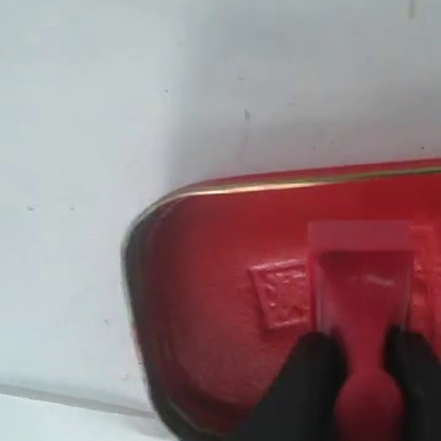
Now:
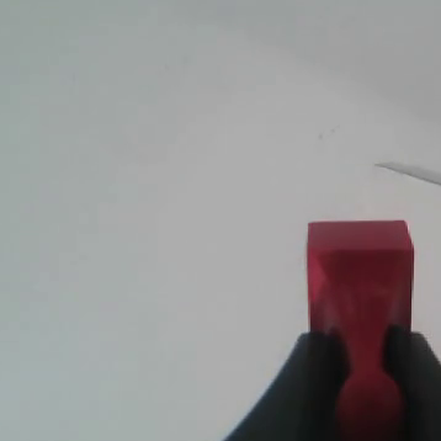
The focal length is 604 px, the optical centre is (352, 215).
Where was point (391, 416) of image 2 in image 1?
on the gripper
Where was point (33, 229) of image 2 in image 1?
out of view
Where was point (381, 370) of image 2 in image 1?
on the gripper
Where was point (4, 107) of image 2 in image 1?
out of view
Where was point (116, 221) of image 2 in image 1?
out of view
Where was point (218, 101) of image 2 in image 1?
out of view
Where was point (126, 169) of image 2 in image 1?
out of view
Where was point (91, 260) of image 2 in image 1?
out of view
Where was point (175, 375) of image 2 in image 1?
out of view
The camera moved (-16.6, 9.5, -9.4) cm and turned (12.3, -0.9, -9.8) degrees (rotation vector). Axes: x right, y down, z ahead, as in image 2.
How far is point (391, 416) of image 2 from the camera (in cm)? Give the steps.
In image 1: it moves with the camera, so can't triangulate
Depth ≈ 9.4 cm
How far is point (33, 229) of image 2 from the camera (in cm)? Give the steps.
In image 1: out of view, so can't triangulate
Depth ≈ 32.6 cm
